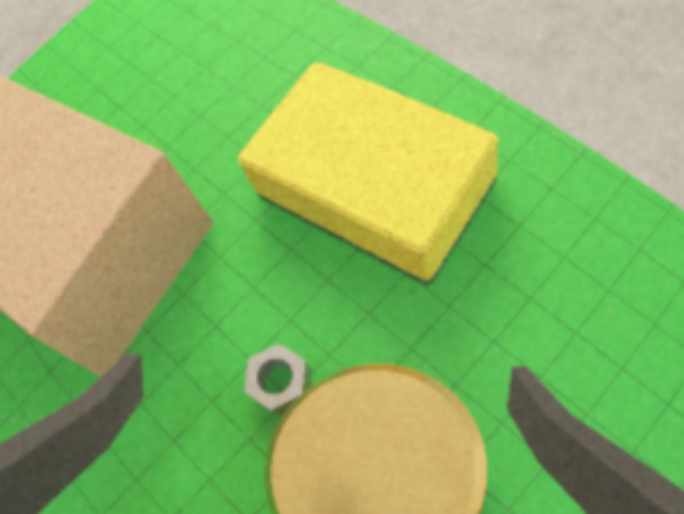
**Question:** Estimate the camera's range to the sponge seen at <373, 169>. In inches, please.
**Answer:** 11.9 inches

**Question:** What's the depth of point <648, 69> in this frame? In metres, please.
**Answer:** 1.122 metres

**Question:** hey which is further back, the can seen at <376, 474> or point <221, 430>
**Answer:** point <221, 430>

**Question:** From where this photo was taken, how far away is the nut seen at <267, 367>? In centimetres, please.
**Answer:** 30.3 centimetres

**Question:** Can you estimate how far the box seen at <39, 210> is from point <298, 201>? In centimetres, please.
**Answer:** 11.9 centimetres

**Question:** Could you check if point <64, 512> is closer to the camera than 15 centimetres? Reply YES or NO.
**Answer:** NO

